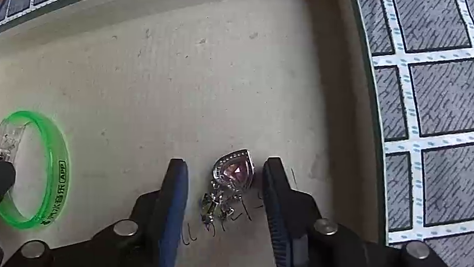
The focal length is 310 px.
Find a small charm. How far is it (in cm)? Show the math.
Location: (232, 173)
Endpoints: (209, 182), (242, 194)
Span in the image = √((242 - 209)² + (194 - 182)²) = 35 px
Real span ≈ 1.5 cm
Depth = focal length × real span / span in the image = 310 × 1.5 / 35 = 13.3 cm
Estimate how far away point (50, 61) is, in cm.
19.5
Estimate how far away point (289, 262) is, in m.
0.071
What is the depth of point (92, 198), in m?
0.153
